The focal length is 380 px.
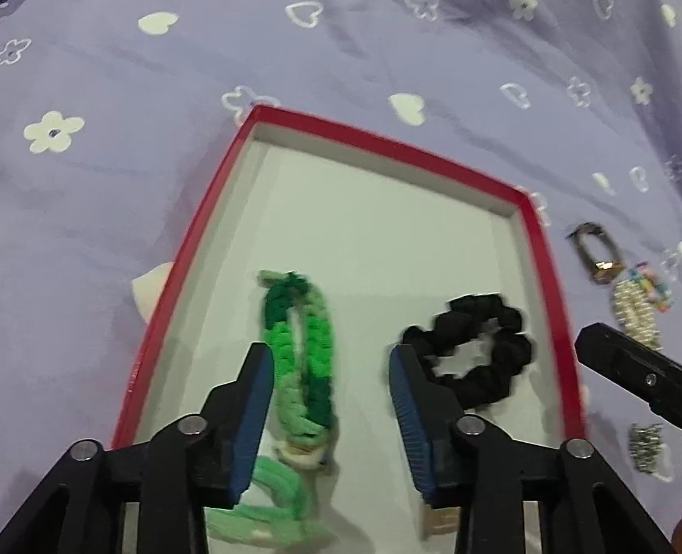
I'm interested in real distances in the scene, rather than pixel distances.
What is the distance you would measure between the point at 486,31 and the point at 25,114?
0.47m

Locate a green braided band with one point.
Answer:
[300, 346]

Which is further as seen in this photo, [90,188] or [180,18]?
[180,18]

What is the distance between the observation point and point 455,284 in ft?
0.72

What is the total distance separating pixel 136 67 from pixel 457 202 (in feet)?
0.87

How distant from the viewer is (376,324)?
191mm

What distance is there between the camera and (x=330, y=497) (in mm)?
139

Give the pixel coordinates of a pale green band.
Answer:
(262, 515)

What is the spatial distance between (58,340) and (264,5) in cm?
33.7

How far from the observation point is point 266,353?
116 mm

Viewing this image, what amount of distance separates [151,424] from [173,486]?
82mm

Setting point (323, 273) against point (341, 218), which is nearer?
point (323, 273)

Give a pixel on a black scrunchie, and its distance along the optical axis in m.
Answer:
[476,353], 0.188 m

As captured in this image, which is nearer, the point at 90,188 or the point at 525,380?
the point at 90,188

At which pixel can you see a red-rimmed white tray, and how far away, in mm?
(202, 237), 174 mm

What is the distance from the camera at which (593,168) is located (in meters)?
0.35

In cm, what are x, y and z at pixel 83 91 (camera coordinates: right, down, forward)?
(-18.5, -13.1, 19.8)

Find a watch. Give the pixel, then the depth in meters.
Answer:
(598,252), 0.291 meters

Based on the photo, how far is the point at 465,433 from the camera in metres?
0.07

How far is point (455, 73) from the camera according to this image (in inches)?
13.08

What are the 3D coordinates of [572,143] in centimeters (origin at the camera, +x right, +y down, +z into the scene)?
(26.5, -14.8, 35.0)

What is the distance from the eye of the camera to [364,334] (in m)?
0.19
